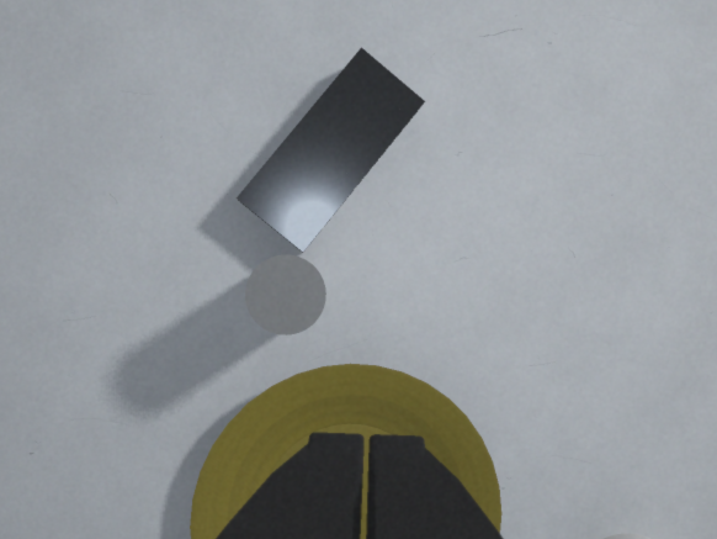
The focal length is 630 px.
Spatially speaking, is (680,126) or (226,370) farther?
(680,126)

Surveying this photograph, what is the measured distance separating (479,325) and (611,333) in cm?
10.1

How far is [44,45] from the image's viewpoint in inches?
16.74

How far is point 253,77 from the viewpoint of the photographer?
1.435 ft

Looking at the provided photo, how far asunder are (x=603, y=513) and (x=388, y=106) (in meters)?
0.334

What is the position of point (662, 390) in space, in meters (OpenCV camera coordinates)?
(0.227, 0.090, 0.466)

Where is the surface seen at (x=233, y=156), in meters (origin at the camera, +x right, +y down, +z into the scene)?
(-0.087, -0.079, 0.437)

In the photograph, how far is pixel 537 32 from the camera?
1.494 ft

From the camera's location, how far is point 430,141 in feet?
1.473

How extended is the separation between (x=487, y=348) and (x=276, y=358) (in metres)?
0.151

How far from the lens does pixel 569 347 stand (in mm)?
459

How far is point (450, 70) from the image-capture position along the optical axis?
0.450 meters

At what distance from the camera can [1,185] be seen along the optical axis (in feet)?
1.389

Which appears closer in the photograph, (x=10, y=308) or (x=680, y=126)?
(x=10, y=308)

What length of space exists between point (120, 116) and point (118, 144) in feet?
0.064

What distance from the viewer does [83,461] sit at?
429 millimetres
